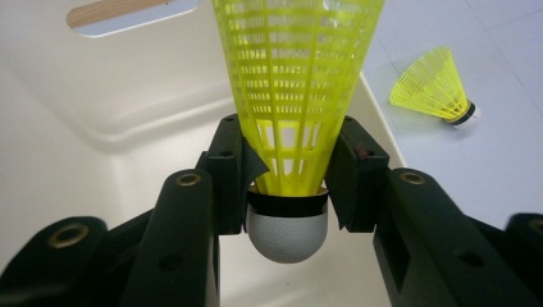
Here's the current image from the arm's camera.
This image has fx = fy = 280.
Q1. is point x=210, y=192 more distant from the lens than point x=301, y=282
A) Yes B) No
A1. B

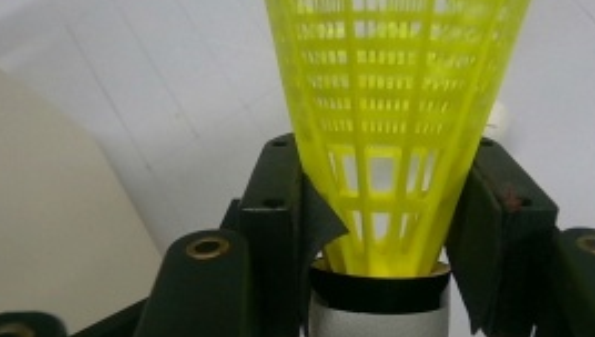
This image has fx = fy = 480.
Q2. is point x=276, y=154 more distant from the lens than point x=320, y=32
A) No B) Yes
A2. B

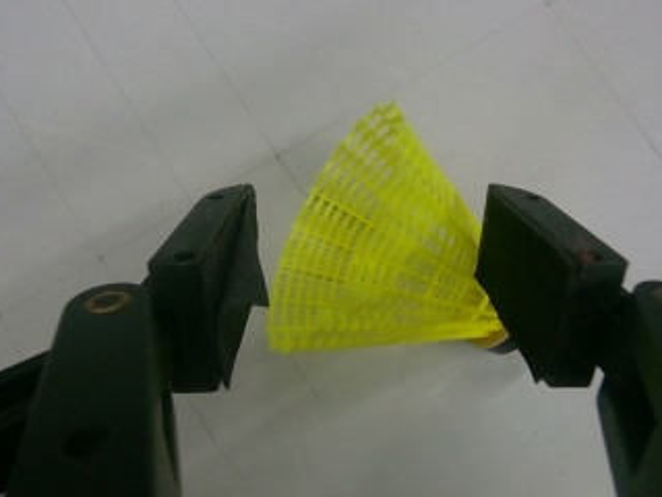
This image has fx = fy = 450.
Q3. is point x=654, y=125 more distant from the lens than point x=63, y=119
A) Yes B) No
A3. A

